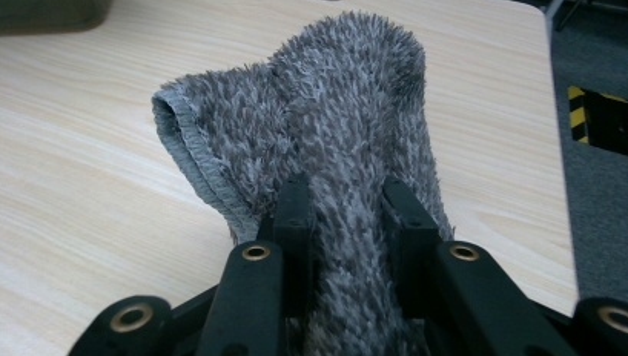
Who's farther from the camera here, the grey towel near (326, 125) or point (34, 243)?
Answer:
point (34, 243)
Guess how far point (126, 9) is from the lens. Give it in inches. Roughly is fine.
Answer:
~14 inches
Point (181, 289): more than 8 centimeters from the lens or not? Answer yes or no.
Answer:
yes
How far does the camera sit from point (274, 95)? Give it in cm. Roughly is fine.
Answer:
~11 centimeters
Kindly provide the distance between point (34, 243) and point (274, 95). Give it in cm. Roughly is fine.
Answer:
~18 centimeters
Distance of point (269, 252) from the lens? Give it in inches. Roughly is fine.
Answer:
~3 inches
